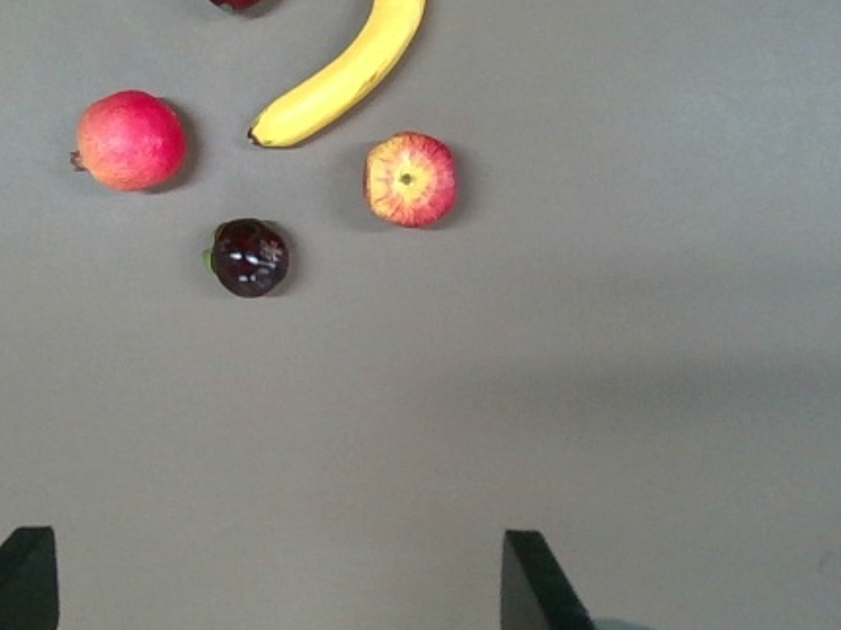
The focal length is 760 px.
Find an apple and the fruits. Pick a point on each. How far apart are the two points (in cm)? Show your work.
Apple: at (412, 180), depth ≈ 53.7 cm
Fruits: at (252, 260), depth ≈ 56.6 cm
Gap across the image ≈ 12.9 cm
Depth gap = 56.6 − 53.7 = 2.9 cm
Straight-line distance = √(gap across the image² + depth gap²) = √(12.9² + 2.9²) = 13.2 cm
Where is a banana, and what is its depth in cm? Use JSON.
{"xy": [354, 45], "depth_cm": 55.8}
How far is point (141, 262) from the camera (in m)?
0.63
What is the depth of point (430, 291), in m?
0.61
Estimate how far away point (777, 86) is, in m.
0.57
